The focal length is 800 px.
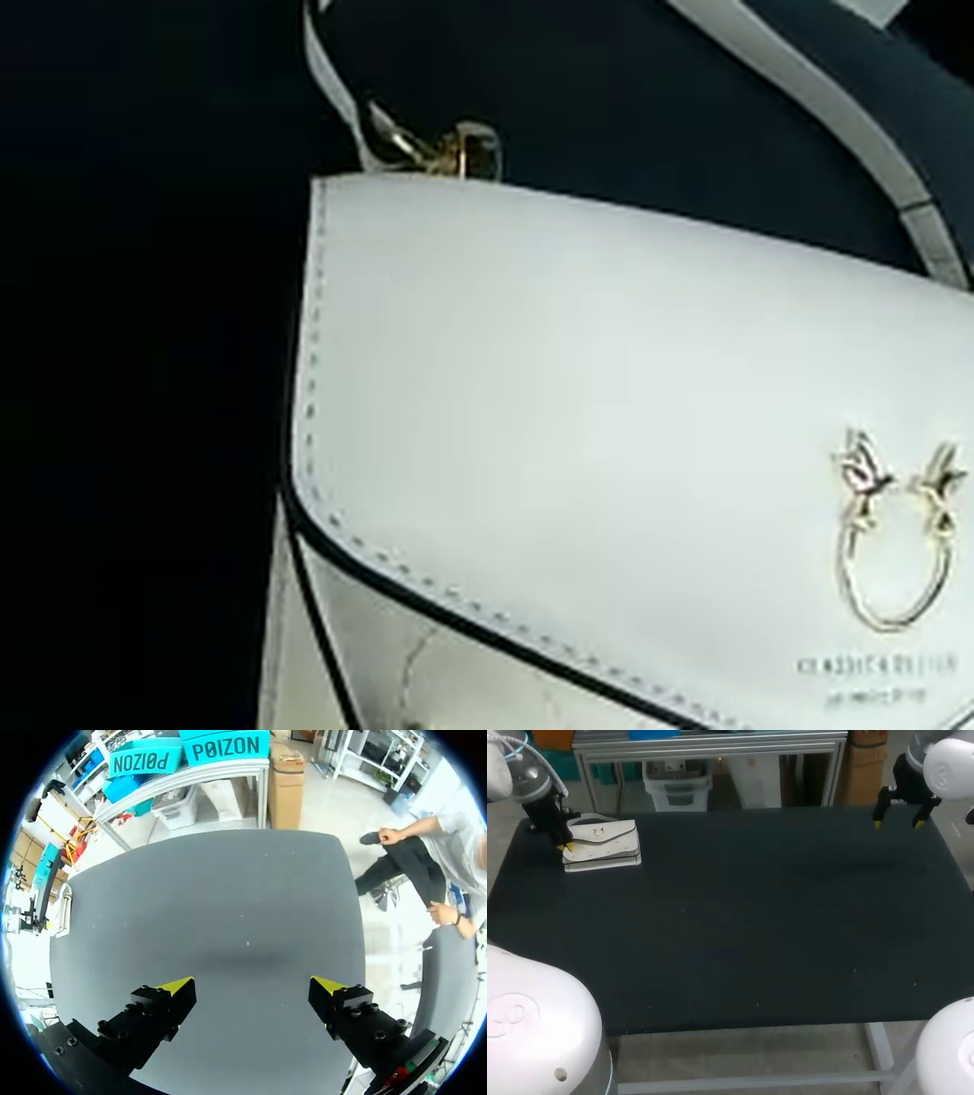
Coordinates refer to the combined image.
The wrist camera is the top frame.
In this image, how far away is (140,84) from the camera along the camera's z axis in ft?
0.50

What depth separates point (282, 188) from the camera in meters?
0.15

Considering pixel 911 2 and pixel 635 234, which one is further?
pixel 911 2

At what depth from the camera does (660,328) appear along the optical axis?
12.9cm

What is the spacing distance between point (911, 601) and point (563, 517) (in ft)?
0.25

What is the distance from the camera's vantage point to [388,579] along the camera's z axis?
4.22 inches

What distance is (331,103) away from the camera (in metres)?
0.16

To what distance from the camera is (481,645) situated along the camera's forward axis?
117mm

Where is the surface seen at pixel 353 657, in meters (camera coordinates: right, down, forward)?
(-0.019, 0.042, 0.107)

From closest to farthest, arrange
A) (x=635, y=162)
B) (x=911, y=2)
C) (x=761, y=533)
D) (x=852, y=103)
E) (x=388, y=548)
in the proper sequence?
(x=388, y=548)
(x=761, y=533)
(x=635, y=162)
(x=852, y=103)
(x=911, y=2)

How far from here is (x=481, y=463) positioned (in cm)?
11.4

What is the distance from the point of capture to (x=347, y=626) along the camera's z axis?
0.350ft

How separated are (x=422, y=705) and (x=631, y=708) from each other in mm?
35

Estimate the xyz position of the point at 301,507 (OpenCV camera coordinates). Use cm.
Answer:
(-2.6, 2.0, 10.7)

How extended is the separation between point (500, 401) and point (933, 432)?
0.09 metres

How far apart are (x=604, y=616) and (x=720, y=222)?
102 mm

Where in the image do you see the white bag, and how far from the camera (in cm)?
[695,469], 12.5 cm

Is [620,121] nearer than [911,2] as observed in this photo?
Yes
